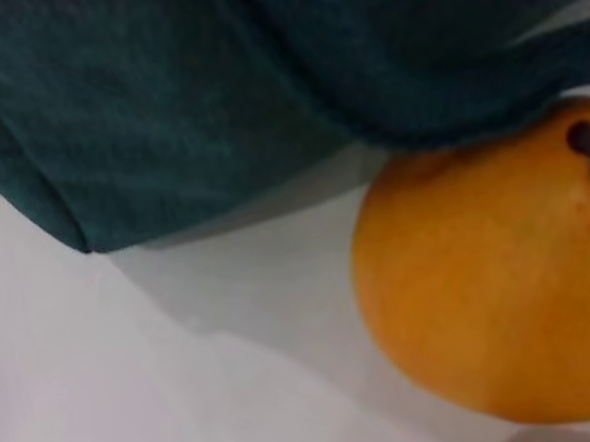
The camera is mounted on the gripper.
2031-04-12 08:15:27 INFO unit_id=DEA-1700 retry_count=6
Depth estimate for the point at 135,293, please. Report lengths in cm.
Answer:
23.8
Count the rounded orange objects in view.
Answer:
One
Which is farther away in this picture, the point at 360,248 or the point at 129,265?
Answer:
point at 129,265
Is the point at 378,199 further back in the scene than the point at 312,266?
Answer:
No
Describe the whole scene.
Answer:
A rounded orange object, which looks like a fruit, sits at the right on a pale, plain surface. Dark teal fabric hangs or lies across the top and left, overlapping the orange object's upper edge. Soft shadows fall on the surface between them.
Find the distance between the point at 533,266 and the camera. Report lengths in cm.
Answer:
17.0
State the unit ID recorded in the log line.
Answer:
The unit ID is DEA-1700.
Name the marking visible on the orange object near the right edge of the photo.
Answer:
A small dark spot
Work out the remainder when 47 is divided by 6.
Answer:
The remainder is 5.
